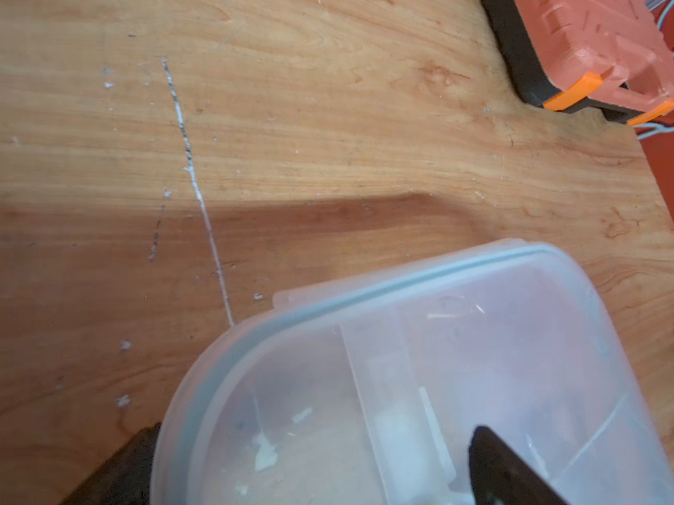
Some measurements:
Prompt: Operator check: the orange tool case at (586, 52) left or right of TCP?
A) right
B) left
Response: A) right

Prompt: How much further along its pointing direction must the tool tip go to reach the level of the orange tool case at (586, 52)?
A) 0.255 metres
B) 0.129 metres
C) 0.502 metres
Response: A) 0.255 metres

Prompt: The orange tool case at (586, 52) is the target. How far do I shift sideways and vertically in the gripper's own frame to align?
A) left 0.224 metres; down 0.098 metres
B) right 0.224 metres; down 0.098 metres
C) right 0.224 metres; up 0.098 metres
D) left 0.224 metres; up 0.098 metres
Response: C) right 0.224 metres; up 0.098 metres

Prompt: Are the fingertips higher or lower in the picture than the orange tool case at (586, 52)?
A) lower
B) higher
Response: A) lower

